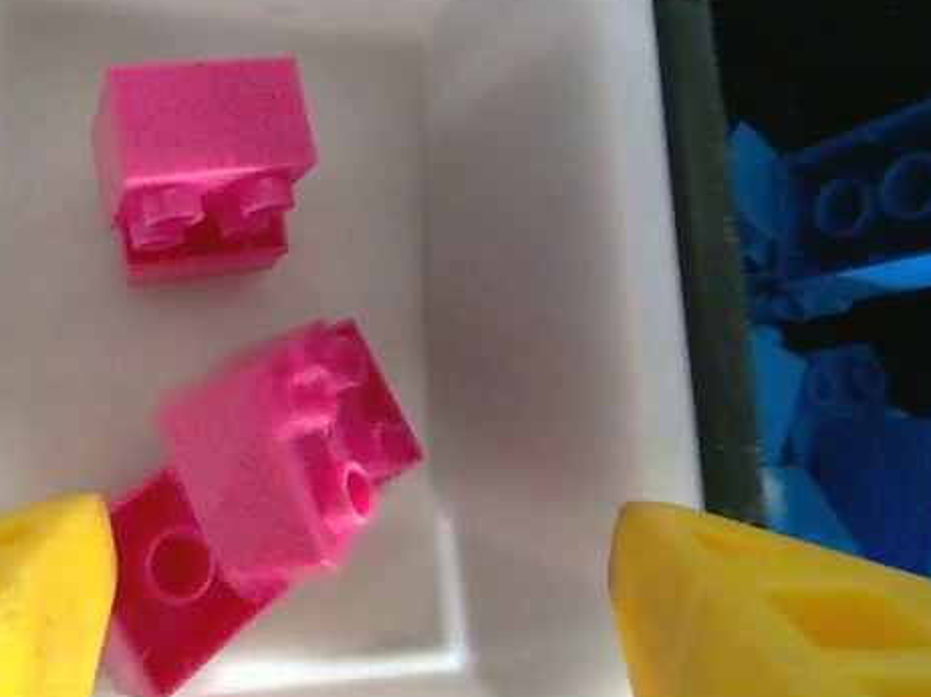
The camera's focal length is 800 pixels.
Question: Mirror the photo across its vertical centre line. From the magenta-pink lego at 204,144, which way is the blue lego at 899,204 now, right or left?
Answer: Left

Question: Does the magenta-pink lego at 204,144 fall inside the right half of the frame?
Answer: No

